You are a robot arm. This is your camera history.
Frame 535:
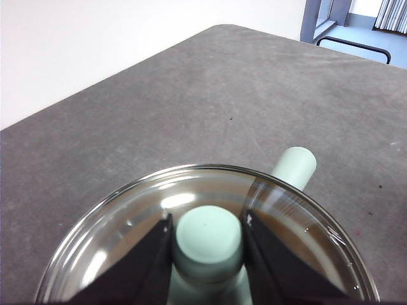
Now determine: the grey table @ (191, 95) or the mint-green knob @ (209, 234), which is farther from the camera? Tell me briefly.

Farther: the grey table

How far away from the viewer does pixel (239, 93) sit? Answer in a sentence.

I'd estimate 0.556 m.

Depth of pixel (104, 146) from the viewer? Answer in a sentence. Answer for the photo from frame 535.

Its depth is about 0.453 m.

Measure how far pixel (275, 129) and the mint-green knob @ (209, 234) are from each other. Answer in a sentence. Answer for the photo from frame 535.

The distance is about 0.385 m.

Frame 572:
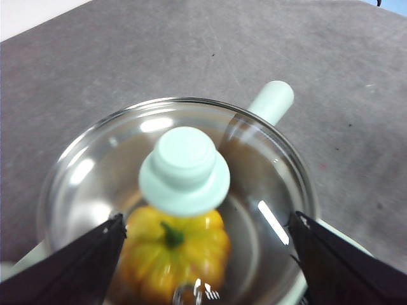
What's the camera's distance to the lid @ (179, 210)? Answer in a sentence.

The depth is 0.149 m.

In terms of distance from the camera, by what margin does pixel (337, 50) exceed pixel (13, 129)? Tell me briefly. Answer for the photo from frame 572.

About 0.137 m.

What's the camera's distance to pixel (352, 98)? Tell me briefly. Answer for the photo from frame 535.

0.534 m, roughly.

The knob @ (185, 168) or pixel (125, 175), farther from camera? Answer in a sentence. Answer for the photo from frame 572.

Pixel (125, 175) is farther.

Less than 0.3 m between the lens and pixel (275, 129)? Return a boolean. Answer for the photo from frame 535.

False

